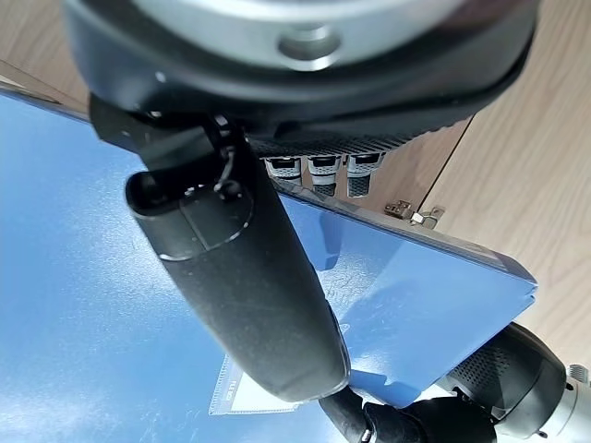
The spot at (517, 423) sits 17.2 centimeters from the camera.
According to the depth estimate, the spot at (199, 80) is 4.6 centimeters from the camera.
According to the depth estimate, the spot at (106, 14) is 3.8 centimeters from the camera.
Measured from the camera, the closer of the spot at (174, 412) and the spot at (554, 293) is the spot at (174, 412).
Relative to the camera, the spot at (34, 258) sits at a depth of 11.8 centimeters.
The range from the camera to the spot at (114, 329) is 14.5 centimeters.
